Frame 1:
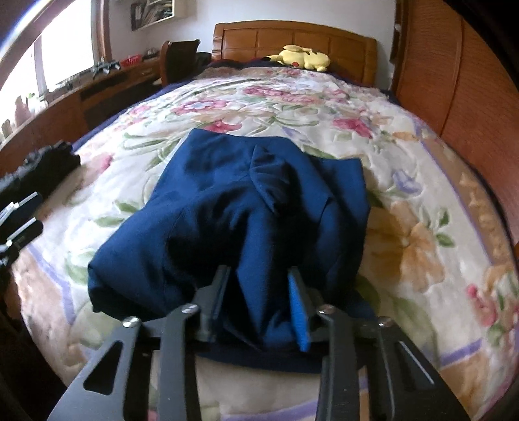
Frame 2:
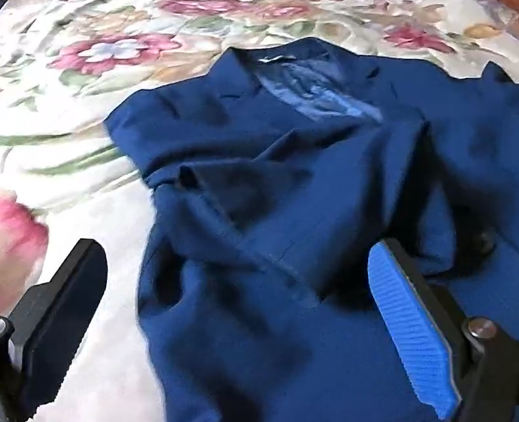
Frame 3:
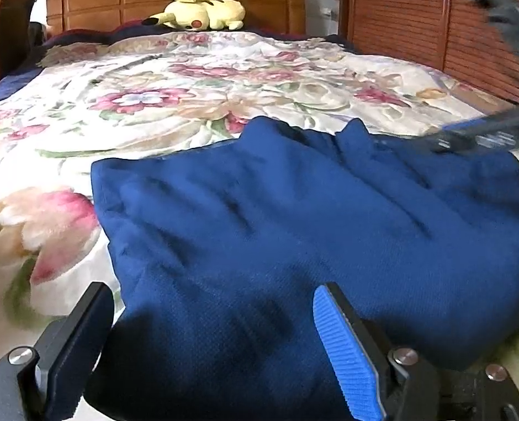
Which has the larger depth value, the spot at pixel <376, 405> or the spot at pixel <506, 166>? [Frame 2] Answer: The spot at pixel <506, 166>.
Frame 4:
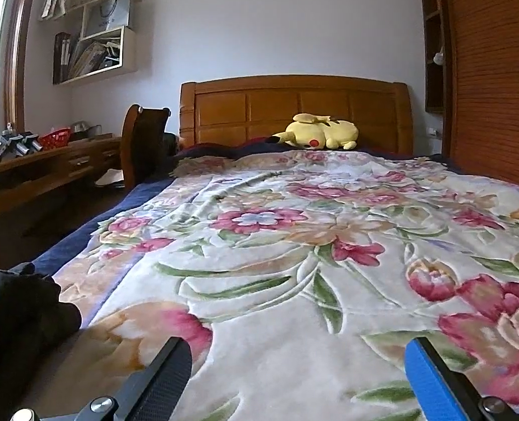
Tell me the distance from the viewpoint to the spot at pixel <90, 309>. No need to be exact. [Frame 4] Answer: Approx. 36 cm.
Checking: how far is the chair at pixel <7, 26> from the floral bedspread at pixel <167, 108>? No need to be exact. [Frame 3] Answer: Approx. 91 cm.
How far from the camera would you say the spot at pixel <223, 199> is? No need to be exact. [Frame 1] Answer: Approx. 13 cm.
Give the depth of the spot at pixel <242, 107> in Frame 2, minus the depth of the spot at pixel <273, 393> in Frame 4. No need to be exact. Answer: 20 cm.
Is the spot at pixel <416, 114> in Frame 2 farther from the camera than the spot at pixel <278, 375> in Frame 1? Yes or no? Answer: Yes.
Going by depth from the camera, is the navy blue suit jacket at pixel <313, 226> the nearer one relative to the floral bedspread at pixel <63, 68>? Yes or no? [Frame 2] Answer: Yes.
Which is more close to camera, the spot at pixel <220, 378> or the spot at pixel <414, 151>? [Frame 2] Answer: The spot at pixel <220, 378>.
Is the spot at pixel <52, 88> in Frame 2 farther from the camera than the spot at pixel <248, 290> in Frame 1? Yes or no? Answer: Yes.
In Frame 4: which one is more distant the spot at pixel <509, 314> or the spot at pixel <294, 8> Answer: The spot at pixel <294, 8>.
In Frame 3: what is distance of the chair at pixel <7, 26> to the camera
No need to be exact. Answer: Approx. 83 cm.
